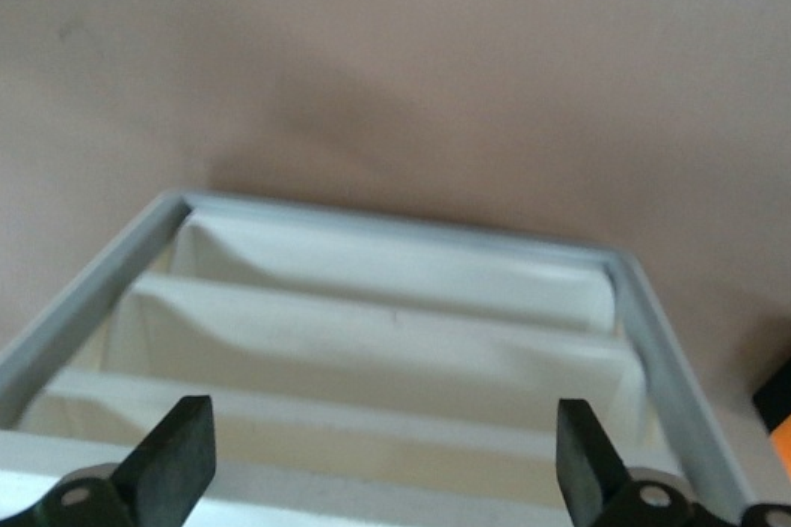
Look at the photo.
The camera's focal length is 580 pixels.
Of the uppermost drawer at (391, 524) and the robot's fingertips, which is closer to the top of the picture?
The robot's fingertips
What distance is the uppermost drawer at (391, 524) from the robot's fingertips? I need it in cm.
Roughly 2.5cm
